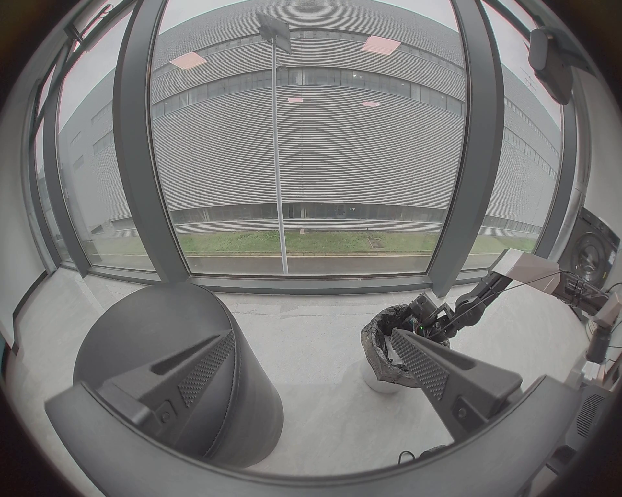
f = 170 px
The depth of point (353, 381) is 47.4 cm.
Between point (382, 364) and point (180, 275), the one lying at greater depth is point (180, 275).
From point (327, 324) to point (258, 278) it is 42.4 cm.
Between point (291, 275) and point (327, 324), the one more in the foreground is point (327, 324).
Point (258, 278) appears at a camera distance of 85.9 cm.
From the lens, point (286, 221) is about 72.5 cm away.
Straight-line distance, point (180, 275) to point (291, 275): 62.3 cm.
